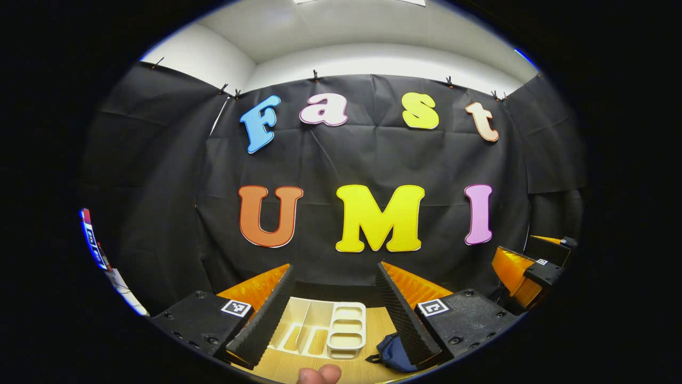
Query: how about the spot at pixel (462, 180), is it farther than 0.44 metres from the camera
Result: yes
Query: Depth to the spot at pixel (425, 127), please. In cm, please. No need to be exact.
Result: approx. 64 centimetres
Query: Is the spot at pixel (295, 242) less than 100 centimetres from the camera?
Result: yes
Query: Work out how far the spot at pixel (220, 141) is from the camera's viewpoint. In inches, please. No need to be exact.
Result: approx. 30 inches
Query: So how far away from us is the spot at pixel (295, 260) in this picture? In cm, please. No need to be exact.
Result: approx. 63 centimetres
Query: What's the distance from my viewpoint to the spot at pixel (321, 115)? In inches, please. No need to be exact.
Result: approx. 29 inches
